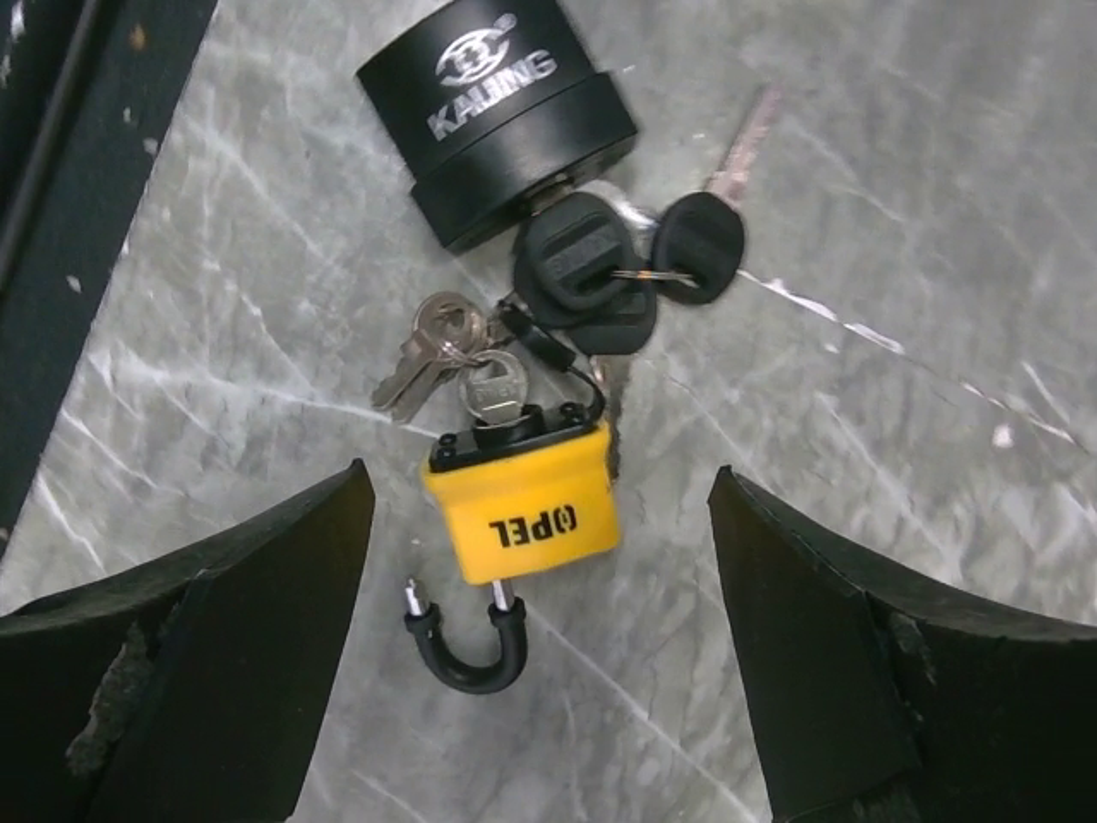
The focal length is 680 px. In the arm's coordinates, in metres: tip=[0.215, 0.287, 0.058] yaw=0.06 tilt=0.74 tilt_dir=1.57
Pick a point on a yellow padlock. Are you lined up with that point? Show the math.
Yellow padlock: at (523, 492)
Where the gripper would land if lowered vertically: (535, 471)
Error right in the image ≈ -0.003 m
Error up in the image ≈ -0.005 m
Image right, in the arm's axes = (cos(yaw), sin(yaw)) = (cos(0.06), sin(0.06)) = (0.998, 0.060)
Image up, in the arm's axes = (-sin(yaw), cos(yaw)) = (-0.060, 0.998)
Move = error right * image right + error up * image up = -0.003 * (0.998, 0.060) + (-0.005) * (-0.060, 0.998) = (-0.003, -0.005) m
Target = tip + move = (0.215, 0.287) + (-0.003, -0.005) = (0.212, 0.282) m
Length of the move = sqrt((-0.003)^2 + (-0.005)^2) = 0.006 m
Lined up (within 0.02 m)? 0.006 < 0.02, so yes
